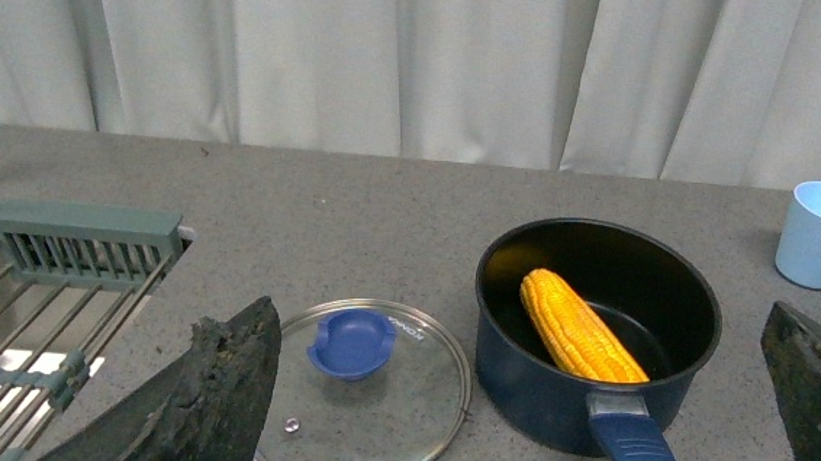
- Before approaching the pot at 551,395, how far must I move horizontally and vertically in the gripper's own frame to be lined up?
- 0.045m to the right and 0.210m down
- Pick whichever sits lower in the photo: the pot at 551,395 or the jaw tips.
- the pot at 551,395
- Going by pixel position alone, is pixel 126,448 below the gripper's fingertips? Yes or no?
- yes
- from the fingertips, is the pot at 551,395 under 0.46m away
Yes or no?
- yes
